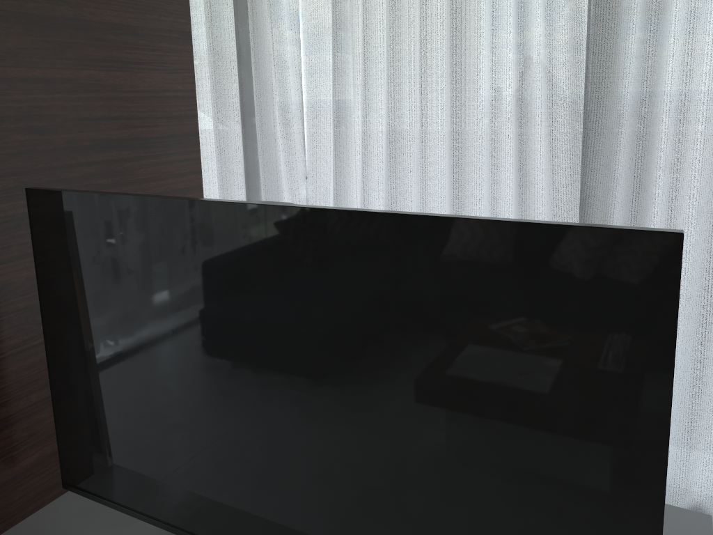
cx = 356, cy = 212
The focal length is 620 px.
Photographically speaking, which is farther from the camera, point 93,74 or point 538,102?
point 538,102

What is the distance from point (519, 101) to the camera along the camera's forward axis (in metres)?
2.07

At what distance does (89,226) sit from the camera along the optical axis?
4.02 feet

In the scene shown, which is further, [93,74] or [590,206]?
[590,206]

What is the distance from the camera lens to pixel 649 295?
76 centimetres

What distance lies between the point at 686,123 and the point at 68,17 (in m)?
1.75

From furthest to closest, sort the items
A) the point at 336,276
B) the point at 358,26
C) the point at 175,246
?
the point at 358,26, the point at 175,246, the point at 336,276

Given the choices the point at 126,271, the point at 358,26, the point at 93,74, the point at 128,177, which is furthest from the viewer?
the point at 358,26

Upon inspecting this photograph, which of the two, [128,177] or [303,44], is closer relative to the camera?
[128,177]

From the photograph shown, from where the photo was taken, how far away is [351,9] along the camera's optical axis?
236cm

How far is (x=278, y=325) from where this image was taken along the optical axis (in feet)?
3.41

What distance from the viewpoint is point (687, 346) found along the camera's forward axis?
1974mm

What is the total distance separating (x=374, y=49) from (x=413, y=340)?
5.42 ft

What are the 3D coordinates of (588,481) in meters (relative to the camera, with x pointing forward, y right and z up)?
(0.83, 0.31, -0.36)

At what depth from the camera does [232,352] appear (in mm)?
1100

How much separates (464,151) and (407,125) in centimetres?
25

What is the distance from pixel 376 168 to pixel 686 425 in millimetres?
1392

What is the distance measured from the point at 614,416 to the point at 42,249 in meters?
1.14

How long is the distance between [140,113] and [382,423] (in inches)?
44.2

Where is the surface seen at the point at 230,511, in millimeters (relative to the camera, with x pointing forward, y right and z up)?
(1174, -240, -571)

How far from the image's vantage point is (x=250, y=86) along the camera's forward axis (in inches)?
105

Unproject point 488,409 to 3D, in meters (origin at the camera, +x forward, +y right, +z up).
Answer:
(0.88, 0.19, -0.28)

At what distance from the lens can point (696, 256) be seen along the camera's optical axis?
193cm
